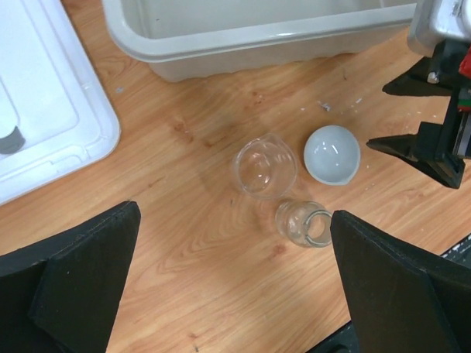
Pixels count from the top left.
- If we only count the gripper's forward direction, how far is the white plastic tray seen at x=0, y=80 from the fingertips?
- 20.4 centimeters
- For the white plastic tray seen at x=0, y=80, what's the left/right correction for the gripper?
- Left by 24.5 centimeters
